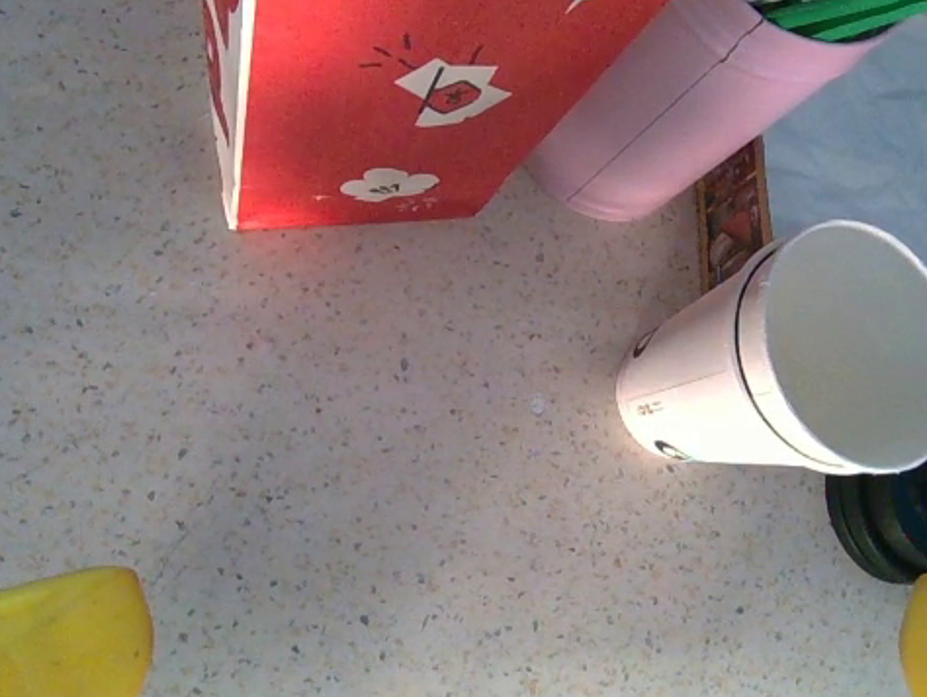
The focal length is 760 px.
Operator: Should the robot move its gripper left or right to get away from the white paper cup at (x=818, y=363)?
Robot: Left.
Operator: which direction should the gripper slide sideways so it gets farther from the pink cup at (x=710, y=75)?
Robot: Left.
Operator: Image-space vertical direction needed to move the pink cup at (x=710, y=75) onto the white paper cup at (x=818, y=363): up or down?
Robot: Down.
